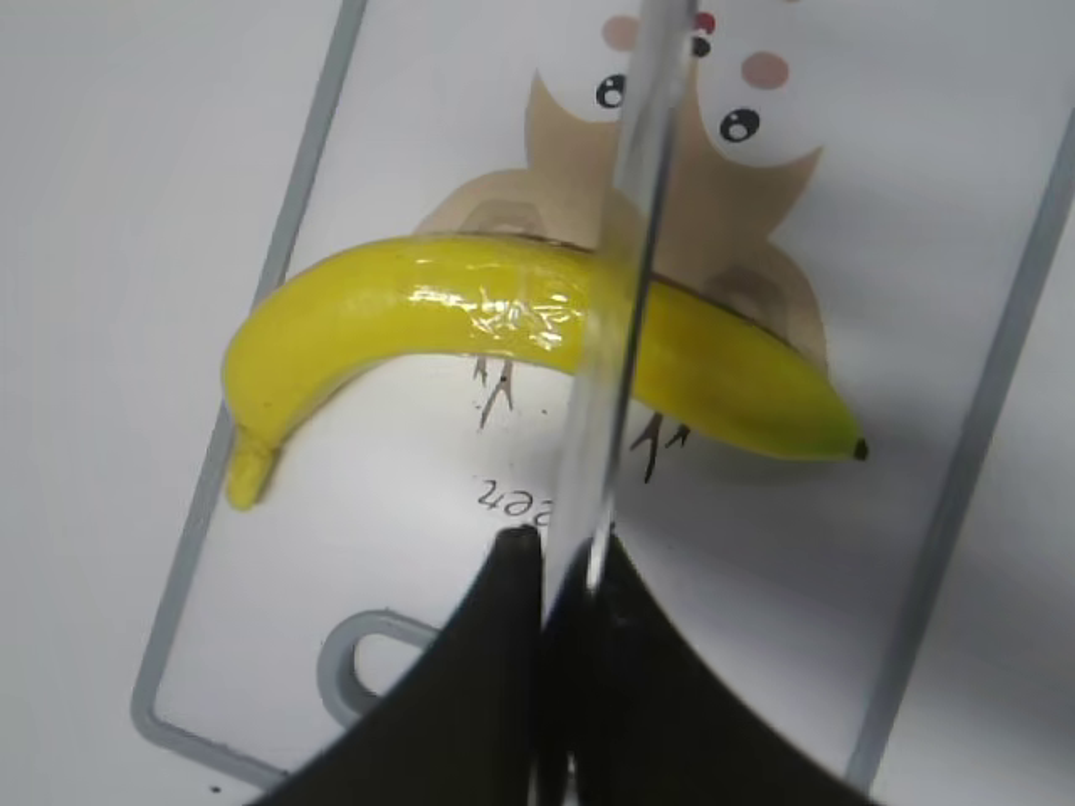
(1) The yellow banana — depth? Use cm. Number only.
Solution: 22
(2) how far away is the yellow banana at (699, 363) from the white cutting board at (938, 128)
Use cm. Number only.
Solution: 10
